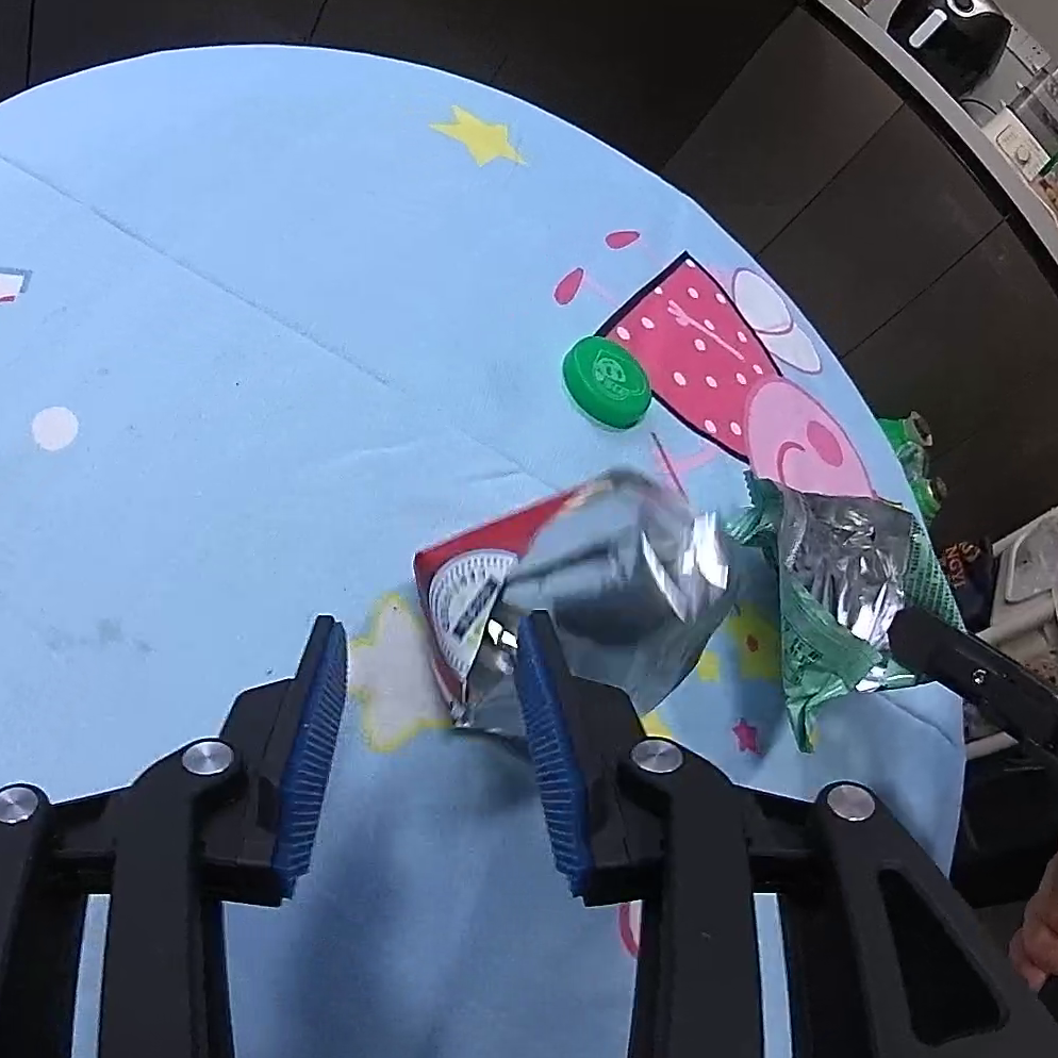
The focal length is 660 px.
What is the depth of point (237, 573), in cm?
15.8
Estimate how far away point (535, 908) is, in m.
0.144
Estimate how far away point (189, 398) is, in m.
0.175
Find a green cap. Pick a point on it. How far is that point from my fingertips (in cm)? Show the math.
Where the fingertips would meet: at (433, 651), depth ≈ 13.1 cm
Green cap: at (607, 382), depth ≈ 23.5 cm
Ahead = object depth - fingertip depth = 23.5 - 13.1 = 10.4 cm
Right of the fingertips ≈ 6.4 cm
Down from the fingertips ≈ -7.1 cm
Total distance = √(ahead² + right² + down²) = √(10.4² + 6.4² + (-7.1)²) = 14.1 cm
